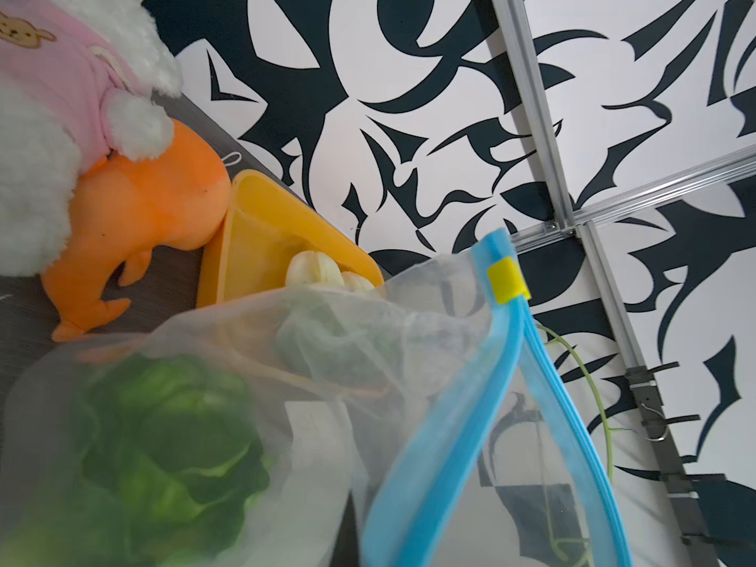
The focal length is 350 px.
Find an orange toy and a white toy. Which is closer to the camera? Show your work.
Orange toy: at (149, 204), depth ~ 32.2 cm
White toy: at (19, 84), depth ~ 24.3 cm
Depths: 24.3 < 32.2
Closer: white toy
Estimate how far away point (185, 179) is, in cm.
33.9
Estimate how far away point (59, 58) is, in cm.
26.4
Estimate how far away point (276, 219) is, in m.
0.525
